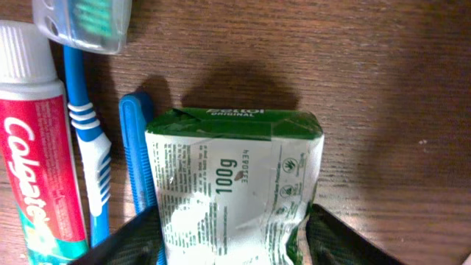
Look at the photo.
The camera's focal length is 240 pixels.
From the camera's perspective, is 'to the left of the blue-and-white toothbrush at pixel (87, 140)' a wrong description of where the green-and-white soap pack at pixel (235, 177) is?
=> yes
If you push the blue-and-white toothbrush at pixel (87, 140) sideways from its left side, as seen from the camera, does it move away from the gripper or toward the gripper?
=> toward the gripper
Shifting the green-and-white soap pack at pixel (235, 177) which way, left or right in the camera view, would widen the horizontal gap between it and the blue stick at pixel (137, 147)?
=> right
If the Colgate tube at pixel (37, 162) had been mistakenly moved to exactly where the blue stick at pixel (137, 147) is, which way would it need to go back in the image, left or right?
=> left
